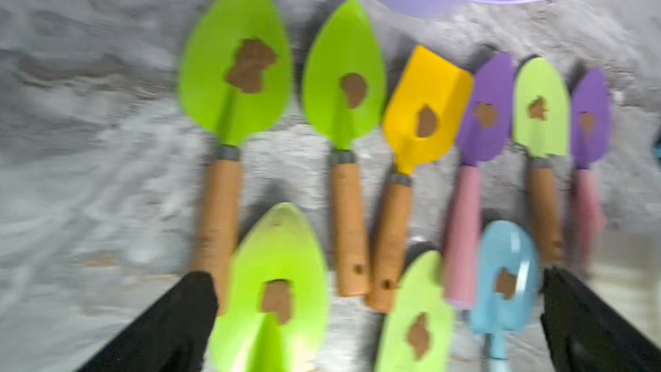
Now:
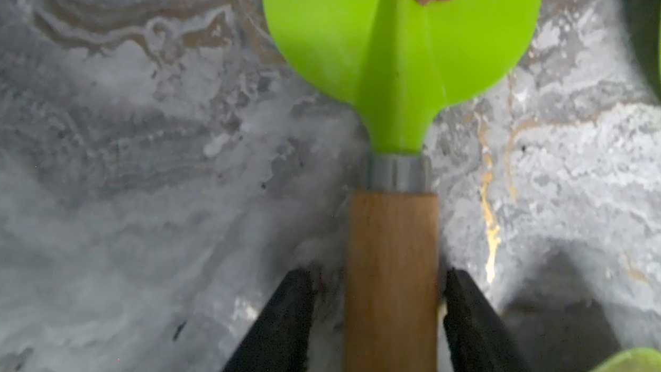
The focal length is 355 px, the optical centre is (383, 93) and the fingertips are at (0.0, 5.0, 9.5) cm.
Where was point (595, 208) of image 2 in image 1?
[285, 165]
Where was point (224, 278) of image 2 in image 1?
[102, 198]
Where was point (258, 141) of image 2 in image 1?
[128, 133]
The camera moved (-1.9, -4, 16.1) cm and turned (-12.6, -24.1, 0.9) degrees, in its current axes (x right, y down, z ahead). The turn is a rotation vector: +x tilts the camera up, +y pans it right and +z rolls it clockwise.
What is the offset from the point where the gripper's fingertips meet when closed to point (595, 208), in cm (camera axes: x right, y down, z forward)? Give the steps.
In image 1: (285, 165)
Lens distortion: small
With the camera's turn undone = (285, 165) rotated by (12.6, 24.1, -0.9) degrees = (439, 84)
Disparity in x = 439 − 595 = -156 px
Pixels from centre = 439 − 383 = 56 px
Depth = (focal length × move right − pixels from centre × move ahead) / disparity = (355 × (-1.9) − 56 × 16.1) / (-156) = (-674.5 − 901.6) / (-156) = -1576.1 / (-156) = 10.1 cm
Right of the camera ≈ 6.1 cm
Down from the camera ≈ 3.1 cm
Offset = (right, down, depth) − fingertips = (6.1, 3.1, 10.1) − (0.0, 5.0, 9.5) = (6.1, -1.9, 0.6) cm
Is that point where the fingertips would close? no
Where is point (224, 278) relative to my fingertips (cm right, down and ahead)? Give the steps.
In image 1: (102, 198)
Lens distortion: small
With the camera's turn undone = (102, 198) rotated by (12.6, 24.1, -0.9) degrees = (299, 107)
Disparity in y = 107 − 278 = -171 px
Pixels from centre = 107 − 93 = 14 px
Depth = (focal length × move down − pixels from centre × move ahead) / disparity = (355 × (-4) − 14 × 16.1) / (-171) = (-1420 − 225.4) / (-171) = -1645.4 / (-171) = 9.6 cm
Right of the camera ≈ -4.3 cm
Down from the camera ≈ 4.7 cm
Offset = (right, down, depth) − fingertips = (-4.3, 4.7, 9.6) − (0.0, 5.0, 9.5) = (-4.3, -0.3, 0.1) cm
Is that point where the fingertips would close? maybe
